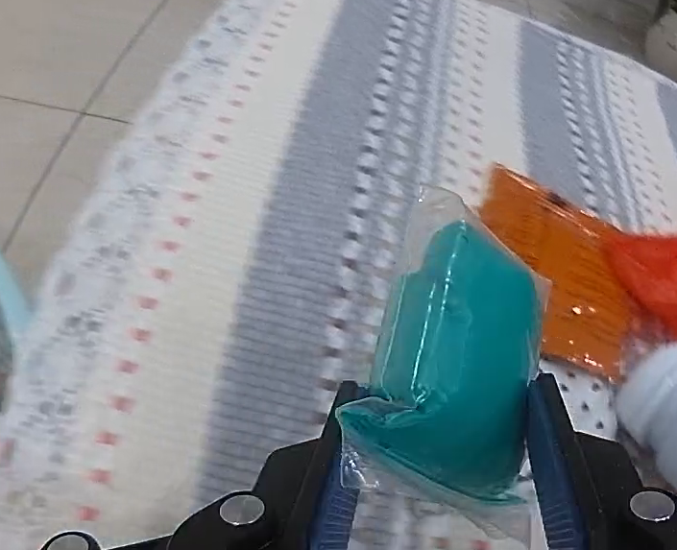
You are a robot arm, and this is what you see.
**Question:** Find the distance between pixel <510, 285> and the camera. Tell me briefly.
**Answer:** I'd estimate 4.9 inches.

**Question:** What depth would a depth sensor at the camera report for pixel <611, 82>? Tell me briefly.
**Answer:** 14.9 inches from the camera.

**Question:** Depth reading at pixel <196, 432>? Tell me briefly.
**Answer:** I'd say 7.1 inches.

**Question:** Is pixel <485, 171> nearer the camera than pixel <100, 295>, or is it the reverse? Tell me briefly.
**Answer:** Should be pixel <100, 295>.

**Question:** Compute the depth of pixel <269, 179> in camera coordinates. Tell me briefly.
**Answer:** Around 9.8 inches.

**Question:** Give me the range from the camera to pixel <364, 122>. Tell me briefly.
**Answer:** Its depth is about 11.0 inches.

